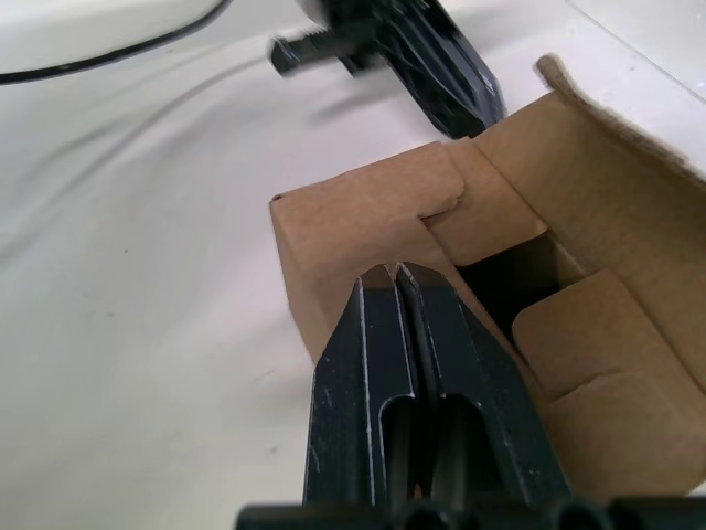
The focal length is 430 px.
depth from camera for pixel (650, 366)
(Unit: centimeters) A rough figure will do.
Answer:
9 centimetres.
depth from camera for pixel (233, 78)
(Unit: centimeters) A rough figure will do.
Answer:
23 centimetres.
depth from camera for pixel (158, 108)
(Unit: centimeters) A rough figure will do.
Answer:
22 centimetres.
depth from camera for pixel (267, 389)
(Unit: centimeters) A rough figure will do.
Answer:
14 centimetres.
depth from camera for pixel (132, 179)
(Unit: centimeters) A rough figure will do.
Answer:
20 centimetres.
depth from camera for pixel (602, 452)
(Unit: centimeters) A rough figure will do.
Answer:
8 centimetres.
Does the gap between the lens and pixel (703, 405) exceed 5 centimetres? (Y/N)
Answer:
Y.
Please compute the straight-line distance between pixel (267, 389) and pixel (650, 366). (Unit: centimeters) A rough figure will do.
Answer:
11 centimetres.
